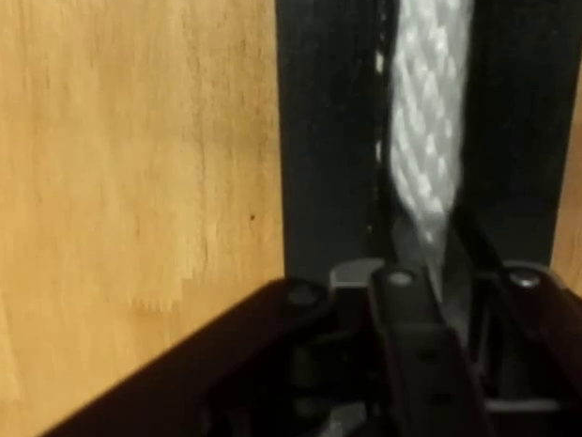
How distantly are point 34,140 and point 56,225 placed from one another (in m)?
0.034

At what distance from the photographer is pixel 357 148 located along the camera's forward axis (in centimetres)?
16.4

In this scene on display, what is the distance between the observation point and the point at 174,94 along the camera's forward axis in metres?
0.227

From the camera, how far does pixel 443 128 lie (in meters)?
0.153

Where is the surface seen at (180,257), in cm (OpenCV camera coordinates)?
(-4.1, 1.4, 25.8)

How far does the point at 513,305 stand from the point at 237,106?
0.130 meters

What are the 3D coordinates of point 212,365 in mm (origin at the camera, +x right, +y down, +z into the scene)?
(-11, 21, 103)

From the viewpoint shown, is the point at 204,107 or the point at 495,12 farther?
the point at 204,107

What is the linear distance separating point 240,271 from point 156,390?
158 mm

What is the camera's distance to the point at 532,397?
0.107 m

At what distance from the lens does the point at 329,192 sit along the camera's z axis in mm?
170

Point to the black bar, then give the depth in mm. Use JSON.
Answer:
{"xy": [326, 72], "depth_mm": 156}

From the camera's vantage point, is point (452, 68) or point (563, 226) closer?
point (452, 68)

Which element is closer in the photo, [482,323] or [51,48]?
[482,323]

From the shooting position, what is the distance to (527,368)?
0.363 ft

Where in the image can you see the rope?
[435,23]

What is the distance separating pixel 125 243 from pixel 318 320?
15.8 centimetres

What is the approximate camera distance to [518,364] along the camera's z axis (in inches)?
4.55

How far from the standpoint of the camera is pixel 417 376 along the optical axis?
0.094 meters
